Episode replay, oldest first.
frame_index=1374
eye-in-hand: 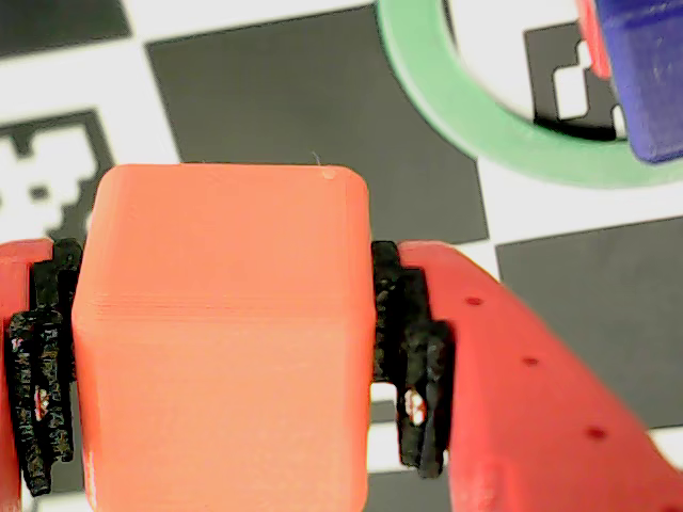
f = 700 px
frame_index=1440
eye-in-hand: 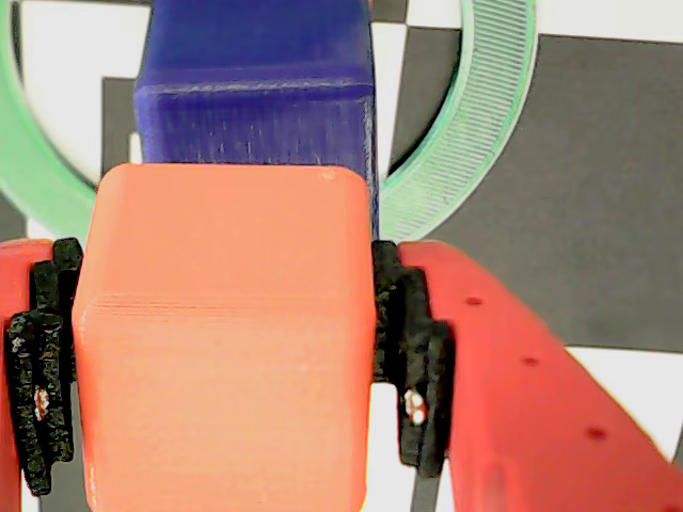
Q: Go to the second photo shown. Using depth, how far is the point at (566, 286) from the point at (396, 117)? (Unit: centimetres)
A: Somewhere around 3.3 centimetres.
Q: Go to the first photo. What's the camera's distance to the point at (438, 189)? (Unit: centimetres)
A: The camera is 27.0 centimetres from the point at (438, 189).
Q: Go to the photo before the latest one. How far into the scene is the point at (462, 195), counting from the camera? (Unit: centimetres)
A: Roughly 27.1 centimetres.
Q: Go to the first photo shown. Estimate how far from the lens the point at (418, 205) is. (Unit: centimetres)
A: I'd estimate 27.3 centimetres.
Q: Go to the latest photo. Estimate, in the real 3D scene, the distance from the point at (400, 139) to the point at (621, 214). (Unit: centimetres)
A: Estimated: 3.1 centimetres.
